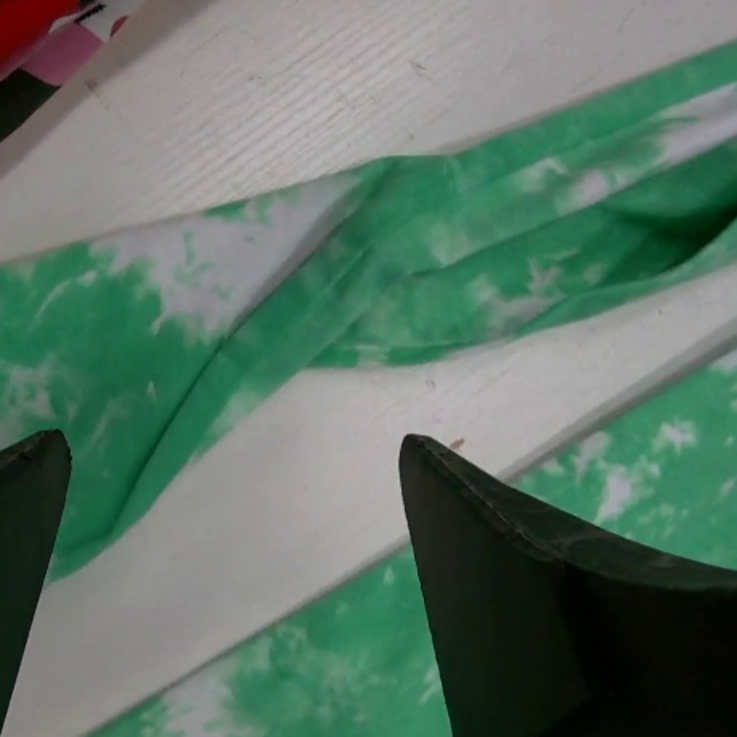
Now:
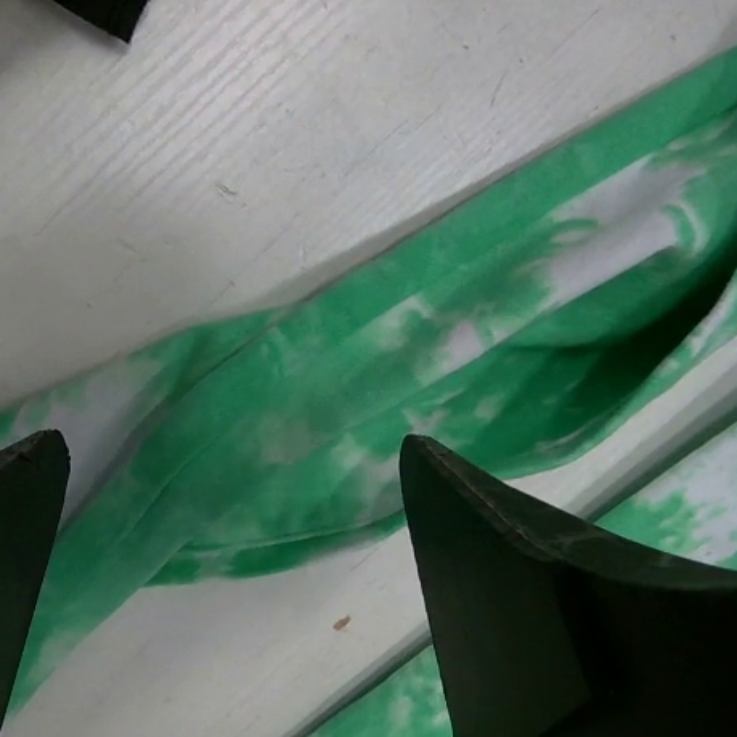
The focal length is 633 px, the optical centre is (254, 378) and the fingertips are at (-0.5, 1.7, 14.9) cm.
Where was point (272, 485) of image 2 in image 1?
[420, 302]
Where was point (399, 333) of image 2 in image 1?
[539, 181]
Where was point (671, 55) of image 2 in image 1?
out of view
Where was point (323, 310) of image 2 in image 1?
[487, 151]
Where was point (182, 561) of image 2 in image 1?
[345, 350]
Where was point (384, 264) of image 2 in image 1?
[533, 128]
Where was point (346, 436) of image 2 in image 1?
[482, 274]
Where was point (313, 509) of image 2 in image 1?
[452, 327]
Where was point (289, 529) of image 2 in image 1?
[433, 338]
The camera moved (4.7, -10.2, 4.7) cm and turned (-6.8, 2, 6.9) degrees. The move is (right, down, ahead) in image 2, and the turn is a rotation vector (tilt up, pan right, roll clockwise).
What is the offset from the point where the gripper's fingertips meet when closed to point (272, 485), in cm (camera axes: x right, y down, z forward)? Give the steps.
Match in image 1: (420, 302)
Lens distortion: small
Without the rotation = (420, 302) rotated by (6.8, -2, -6.9) degrees = (385, 207)
Parallax in y = 207 - 485 = -278 px
Pixels from centre = 207 - 378 = -171 px
Depth = (focal length × move down - pixels from centre × move ahead) / parallax = (633 × (-10.2) - (-171) × 4.7) / (-278) = (-6456.6 - (-803.7)) / (-278) = -5652.9 / (-278) = 20.3 cm
Right of the camera = (x - centre x) × depth / focal length = (272 - 254) × 20.3 / 633 = 0.6 cm
Down from the camera = (y - centre y) × depth / focal length = (485 - 378) × 20.3 / 633 = 3.4 cm
From the fingertips = (right, down, depth) - fingertips = (0.6, 3.4, 20.3) - (-0.5, 1.7, 14.9) = (1.1, 1.7, 5.4) cm
If I closed now, would that point be between the fingertips? no
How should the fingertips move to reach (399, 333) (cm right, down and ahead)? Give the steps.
Match in image 1: (539, 181)
Lens distortion: small
Without the rotation = (539, 181) rotated by (6.8, -2, -6.9) degrees = (495, 65)
Parallax in y = 65 - 333 = -268 px
Pixels from centre = 65 - 378 = -313 px
Depth = (focal length × move down - pixels from centre × move ahead) / parallax = (633 × (-10.2) - (-313) × 4.7) / (-268) = (-6456.6 - (-1471.1)) / (-268) = -4985.5 / (-268) = 18.6 cm
Right of the camera = (x - centre x) × depth / focal length = (399 - 254) × 18.6 / 633 = 4.3 cm
Down from the camera = (y - centre y) × depth / focal length = (333 - 378) × 18.6 / 633 = -1.3 cm
From the fingertips = (right, down, depth) - fingertips = (4.3, -1.3, 18.6) - (-0.5, 1.7, 14.9) = (4.8, -3.0, 3.7) cm
If I closed now, would that point be between the fingertips? no
